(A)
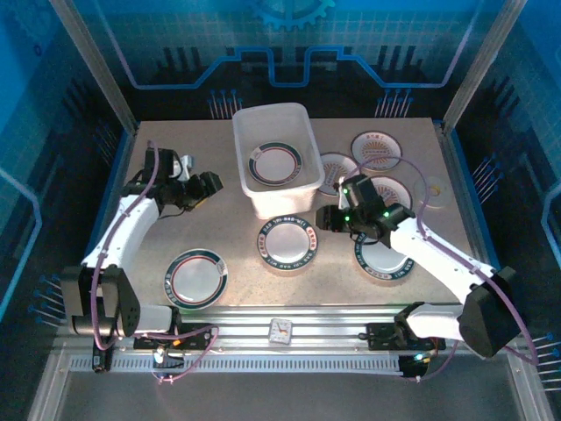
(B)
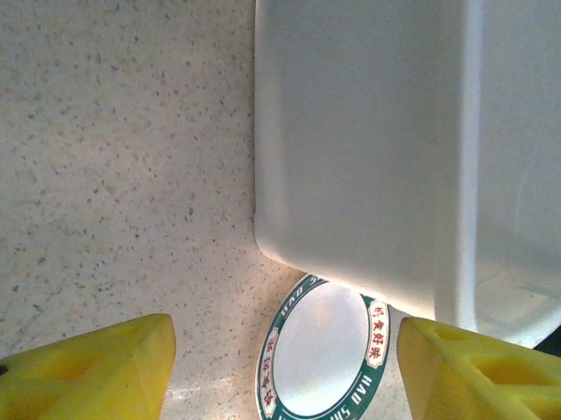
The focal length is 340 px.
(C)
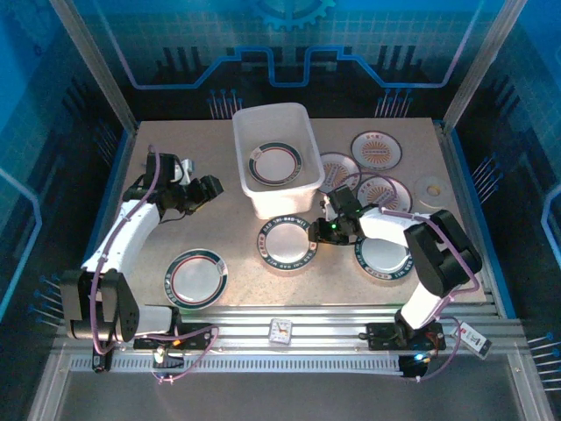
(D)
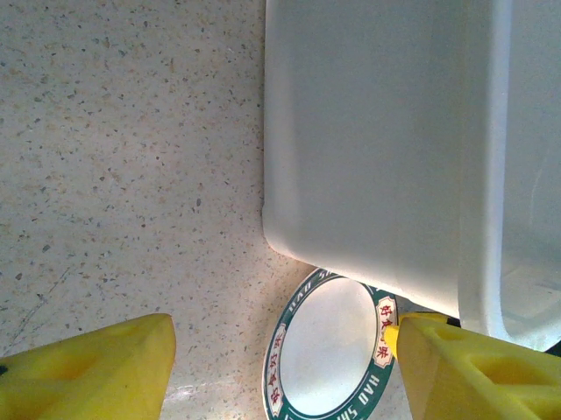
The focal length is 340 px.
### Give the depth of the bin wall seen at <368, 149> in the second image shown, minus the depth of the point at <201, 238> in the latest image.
-0.071 meters.

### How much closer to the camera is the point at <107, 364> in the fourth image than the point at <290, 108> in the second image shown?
0.168 meters.

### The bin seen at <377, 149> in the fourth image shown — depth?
Approx. 0.174 meters.

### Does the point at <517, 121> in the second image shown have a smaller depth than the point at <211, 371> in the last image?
Nope.

